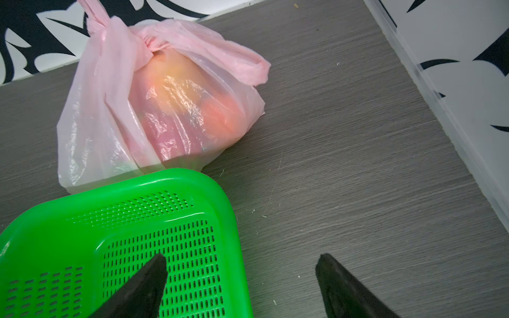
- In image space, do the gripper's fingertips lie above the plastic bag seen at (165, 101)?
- no
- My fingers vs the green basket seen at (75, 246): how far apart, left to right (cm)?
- 23.1 cm left
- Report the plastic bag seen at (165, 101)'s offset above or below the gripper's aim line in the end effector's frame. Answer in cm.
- 5.4 cm up
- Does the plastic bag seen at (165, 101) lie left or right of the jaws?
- left
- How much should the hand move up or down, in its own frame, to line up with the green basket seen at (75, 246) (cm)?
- 11.5 cm down
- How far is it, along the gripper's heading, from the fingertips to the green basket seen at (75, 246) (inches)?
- 3.9 in
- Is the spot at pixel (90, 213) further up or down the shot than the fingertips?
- up
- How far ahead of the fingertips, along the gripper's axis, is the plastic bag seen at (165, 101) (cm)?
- 14.0 cm
